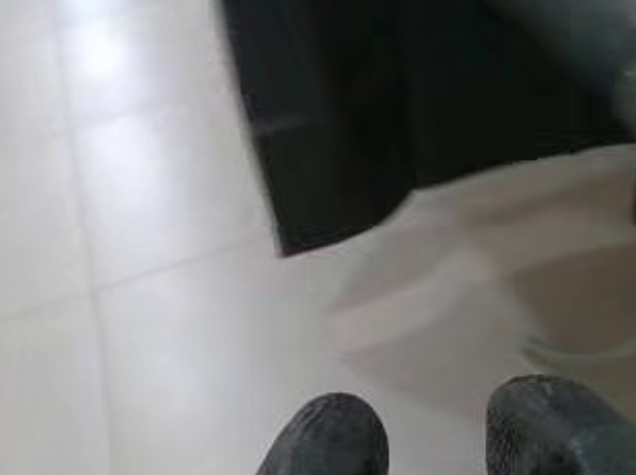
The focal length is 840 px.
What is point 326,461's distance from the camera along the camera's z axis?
0.078 meters

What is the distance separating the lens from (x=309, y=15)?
0.900 metres

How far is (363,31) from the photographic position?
94.3 cm

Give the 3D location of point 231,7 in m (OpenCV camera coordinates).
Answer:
(-0.085, -0.236, 0.904)

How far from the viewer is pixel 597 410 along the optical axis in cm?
8.1

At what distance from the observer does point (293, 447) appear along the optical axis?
0.082 m

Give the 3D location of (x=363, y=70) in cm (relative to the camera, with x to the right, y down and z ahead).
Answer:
(5.5, -18.7, 97.0)

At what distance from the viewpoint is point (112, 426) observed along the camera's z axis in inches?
43.11

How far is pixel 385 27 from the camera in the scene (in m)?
0.960

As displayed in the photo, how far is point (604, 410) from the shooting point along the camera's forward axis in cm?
8.2

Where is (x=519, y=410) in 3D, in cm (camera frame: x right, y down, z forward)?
(2.2, 1.9, 8.8)

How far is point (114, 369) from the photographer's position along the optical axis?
3.835ft
